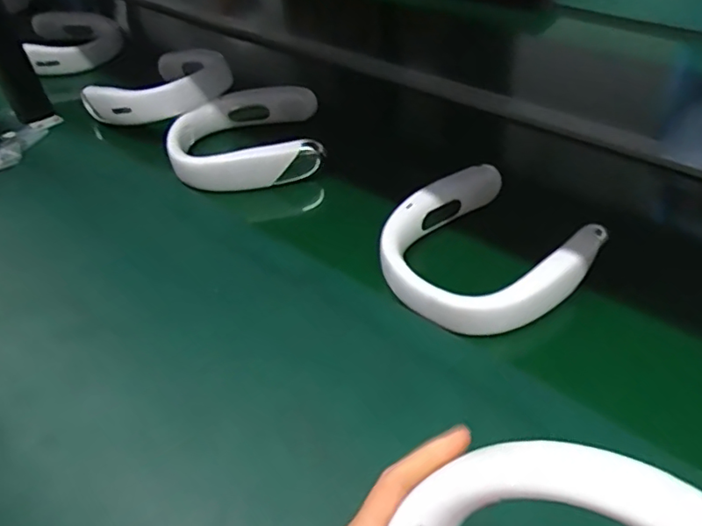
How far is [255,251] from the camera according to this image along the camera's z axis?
0.641 meters

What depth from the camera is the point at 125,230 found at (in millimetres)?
678

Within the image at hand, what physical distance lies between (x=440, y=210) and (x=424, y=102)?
1.463 metres

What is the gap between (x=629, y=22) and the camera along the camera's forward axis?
1255mm

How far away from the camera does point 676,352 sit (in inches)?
20.02

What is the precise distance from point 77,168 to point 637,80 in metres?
1.242

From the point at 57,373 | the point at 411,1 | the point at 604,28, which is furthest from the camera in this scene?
the point at 411,1

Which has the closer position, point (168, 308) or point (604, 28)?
point (168, 308)

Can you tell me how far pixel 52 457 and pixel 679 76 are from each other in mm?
1453

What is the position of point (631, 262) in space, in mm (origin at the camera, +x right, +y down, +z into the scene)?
(866, -1, 1705)

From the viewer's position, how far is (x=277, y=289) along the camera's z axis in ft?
1.913

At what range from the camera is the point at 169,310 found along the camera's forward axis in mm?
575

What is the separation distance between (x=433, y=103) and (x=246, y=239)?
1482 mm

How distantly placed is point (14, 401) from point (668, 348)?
584 millimetres

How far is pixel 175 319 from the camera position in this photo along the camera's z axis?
0.567 metres

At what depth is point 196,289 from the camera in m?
0.593

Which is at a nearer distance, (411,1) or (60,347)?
(60,347)

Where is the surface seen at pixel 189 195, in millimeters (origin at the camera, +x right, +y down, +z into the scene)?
(-199, -83, 713)

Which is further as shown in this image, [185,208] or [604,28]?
[604,28]

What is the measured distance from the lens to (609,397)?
53.3 centimetres

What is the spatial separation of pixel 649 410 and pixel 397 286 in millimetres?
261

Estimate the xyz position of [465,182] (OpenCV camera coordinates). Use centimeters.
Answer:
(12.9, -9.0, 63.2)

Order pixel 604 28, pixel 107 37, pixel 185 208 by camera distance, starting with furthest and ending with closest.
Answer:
pixel 604 28
pixel 107 37
pixel 185 208
